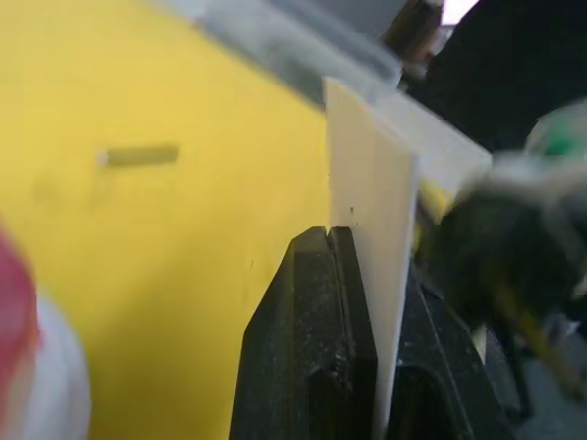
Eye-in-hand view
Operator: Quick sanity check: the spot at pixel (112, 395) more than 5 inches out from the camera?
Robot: Yes.
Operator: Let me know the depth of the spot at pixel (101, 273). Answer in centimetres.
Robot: ~22.4 centimetres.
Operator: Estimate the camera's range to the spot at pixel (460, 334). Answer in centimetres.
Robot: ~6.6 centimetres.
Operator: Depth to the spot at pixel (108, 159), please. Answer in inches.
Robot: ~11.3 inches.
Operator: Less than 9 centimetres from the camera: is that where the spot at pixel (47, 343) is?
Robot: No.
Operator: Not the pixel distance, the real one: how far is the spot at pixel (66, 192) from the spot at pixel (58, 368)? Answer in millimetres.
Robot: ~118 millimetres.
